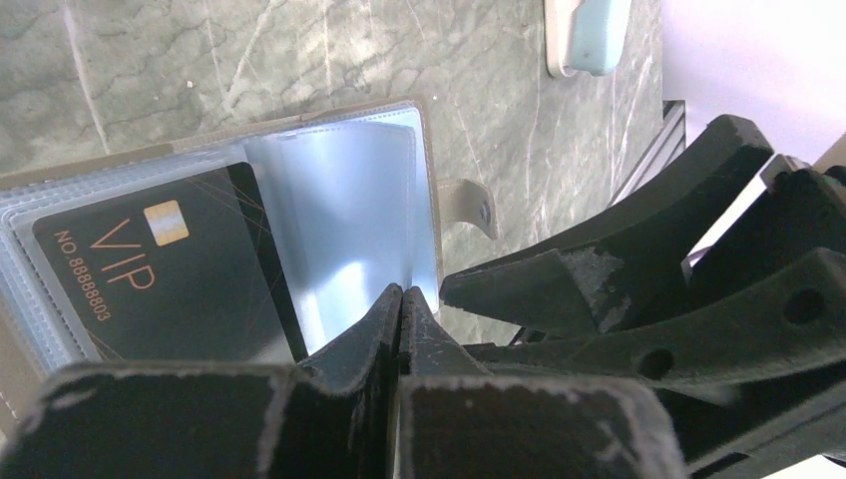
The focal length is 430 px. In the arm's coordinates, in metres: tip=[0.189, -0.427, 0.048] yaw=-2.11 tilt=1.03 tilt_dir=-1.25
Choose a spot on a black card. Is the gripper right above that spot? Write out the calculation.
Black card: at (163, 256)
Going straight down, the gripper lands at: (348, 276)
Offset right in the picture ≈ -0.065 m
Offset up in the picture ≈ 0.018 m
Picture right, in the arm's axes = (cos(yaw), sin(yaw)) = (cos(-2.11), sin(-2.11)) = (-0.513, -0.858)
Picture up, in the arm's axes = (-sin(yaw), cos(yaw)) = (0.858, -0.513)
Move = offset right · picture right + offset up · picture up = -0.065 · (-0.513, -0.858) + 0.018 · (0.858, -0.513) = (0.049, 0.047) m
New position = tip + move = (0.189, -0.427) + (0.049, 0.047) = (0.238, -0.380) m
Length of the move = √(0.049² + 0.047²) = 0.068 m
Lined up (within 0.02 m)? 0.068 ≥ 0.02, so no
